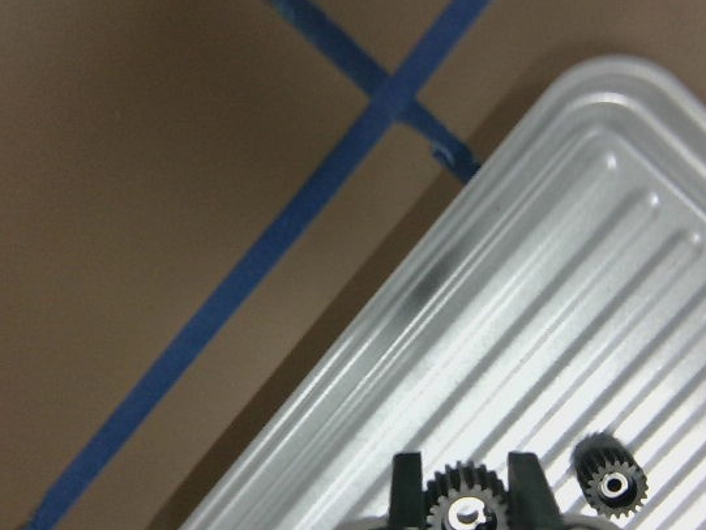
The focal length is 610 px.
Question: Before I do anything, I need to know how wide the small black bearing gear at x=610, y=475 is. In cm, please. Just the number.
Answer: 2.0

